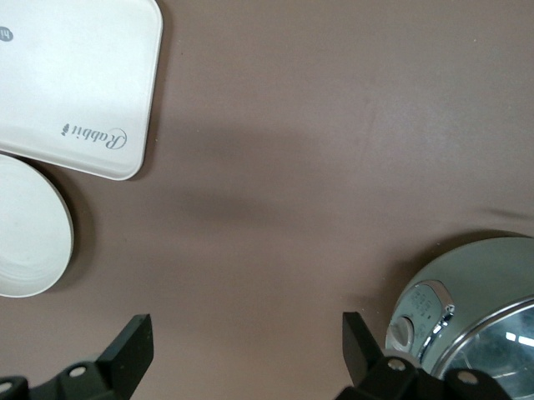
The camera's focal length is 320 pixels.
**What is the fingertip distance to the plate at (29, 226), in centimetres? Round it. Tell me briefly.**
The gap from the gripper tips to the plate at (29, 226) is around 42 centimetres.

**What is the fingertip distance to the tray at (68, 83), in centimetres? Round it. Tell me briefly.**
The gap from the gripper tips to the tray at (68, 83) is around 39 centimetres.

